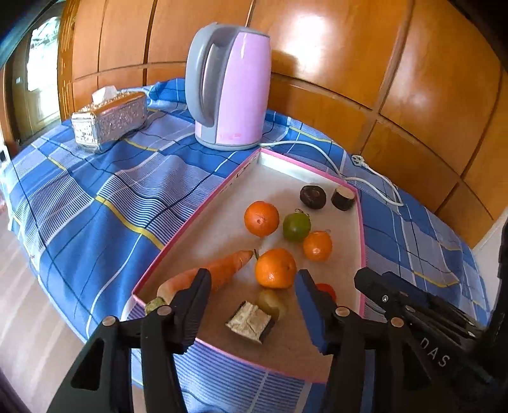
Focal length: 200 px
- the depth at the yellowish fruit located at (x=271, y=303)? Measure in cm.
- Roughly 14.6 cm.
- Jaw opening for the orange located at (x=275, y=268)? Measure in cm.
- Around 3.8 cm, I'd say.
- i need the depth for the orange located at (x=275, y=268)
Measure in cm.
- Somewhere near 16.2 cm.
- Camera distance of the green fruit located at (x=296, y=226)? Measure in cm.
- The green fruit located at (x=296, y=226) sits about 21.5 cm away.
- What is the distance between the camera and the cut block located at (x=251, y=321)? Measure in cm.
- Close to 12.9 cm.
